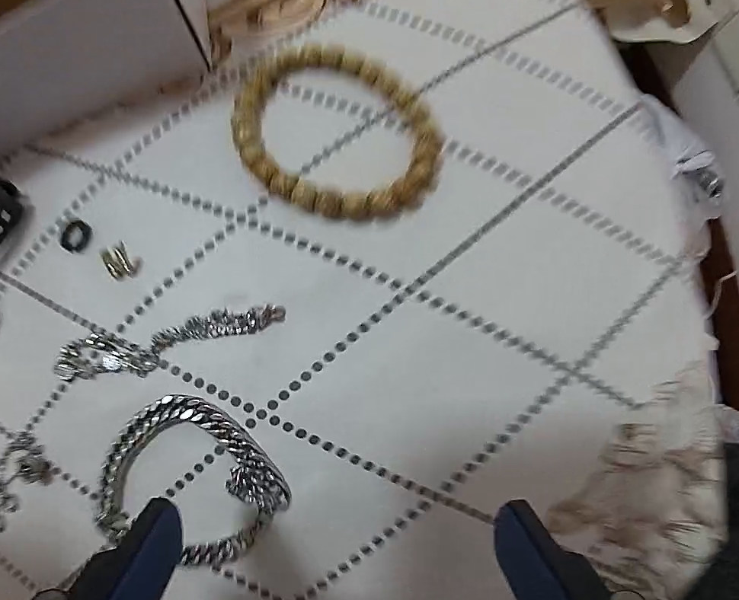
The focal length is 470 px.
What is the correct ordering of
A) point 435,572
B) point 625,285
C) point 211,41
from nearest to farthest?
point 435,572 < point 625,285 < point 211,41

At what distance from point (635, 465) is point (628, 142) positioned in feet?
0.420

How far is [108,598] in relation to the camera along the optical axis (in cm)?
6.1

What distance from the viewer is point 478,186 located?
0.532 feet

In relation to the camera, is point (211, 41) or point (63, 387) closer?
point (63, 387)

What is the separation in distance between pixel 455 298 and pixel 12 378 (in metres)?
0.173

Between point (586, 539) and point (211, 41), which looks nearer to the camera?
point (586, 539)

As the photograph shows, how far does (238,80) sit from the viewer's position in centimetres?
17.2

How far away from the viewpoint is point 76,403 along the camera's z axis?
0.145 metres

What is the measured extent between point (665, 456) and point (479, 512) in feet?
0.250

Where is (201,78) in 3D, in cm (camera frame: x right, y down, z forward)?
(-6.7, -9.5, 17.2)

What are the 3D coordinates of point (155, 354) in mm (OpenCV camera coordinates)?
(-73, 17, 148)

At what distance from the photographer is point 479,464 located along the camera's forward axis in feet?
0.469

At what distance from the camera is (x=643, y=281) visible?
0.156 metres

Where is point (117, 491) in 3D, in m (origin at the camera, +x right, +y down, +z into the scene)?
(-0.090, 0.065, 0.139)

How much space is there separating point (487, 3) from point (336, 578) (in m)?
0.245

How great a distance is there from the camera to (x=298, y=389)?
14.8cm

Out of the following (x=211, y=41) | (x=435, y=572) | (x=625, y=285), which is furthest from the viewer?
(x=211, y=41)

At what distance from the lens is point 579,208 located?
161 millimetres

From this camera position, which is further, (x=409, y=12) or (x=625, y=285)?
(x=409, y=12)

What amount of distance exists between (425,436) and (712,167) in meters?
0.563

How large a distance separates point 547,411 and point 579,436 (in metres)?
0.015

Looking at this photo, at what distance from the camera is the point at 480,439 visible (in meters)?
0.145
